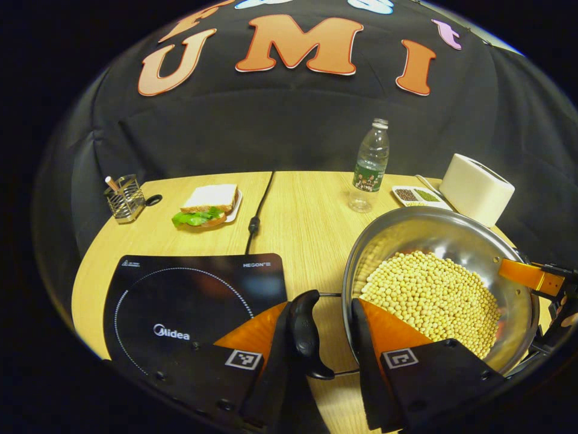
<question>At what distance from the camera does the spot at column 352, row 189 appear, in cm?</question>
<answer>41.3 cm.</answer>
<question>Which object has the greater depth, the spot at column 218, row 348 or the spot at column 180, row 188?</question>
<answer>The spot at column 180, row 188.</answer>
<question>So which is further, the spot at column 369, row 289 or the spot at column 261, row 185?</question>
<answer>The spot at column 261, row 185.</answer>
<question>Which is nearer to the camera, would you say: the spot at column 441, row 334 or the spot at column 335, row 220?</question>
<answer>The spot at column 441, row 334.</answer>
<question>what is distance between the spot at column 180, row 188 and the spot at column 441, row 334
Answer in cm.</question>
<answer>67.9 cm.</answer>
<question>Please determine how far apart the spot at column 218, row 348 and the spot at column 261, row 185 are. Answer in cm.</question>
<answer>48.4 cm.</answer>
